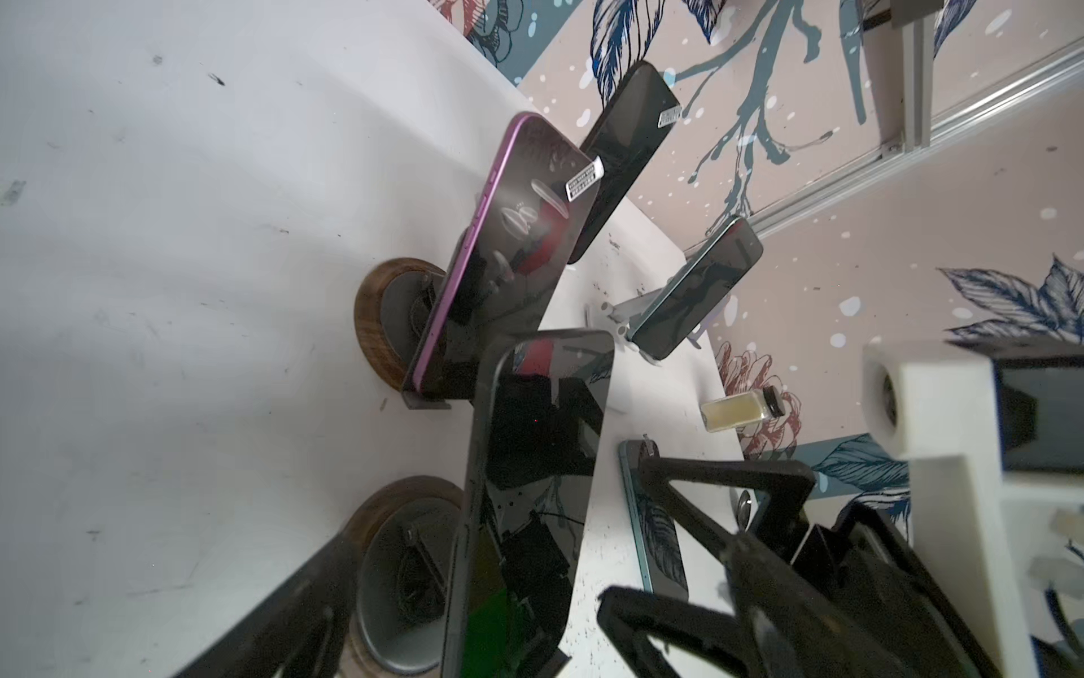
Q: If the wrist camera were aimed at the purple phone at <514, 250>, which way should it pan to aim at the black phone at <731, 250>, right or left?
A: right
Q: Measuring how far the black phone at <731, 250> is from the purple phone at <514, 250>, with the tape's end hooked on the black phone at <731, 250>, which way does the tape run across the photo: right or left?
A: left
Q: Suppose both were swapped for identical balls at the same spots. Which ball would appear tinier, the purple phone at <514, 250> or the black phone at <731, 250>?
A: the black phone
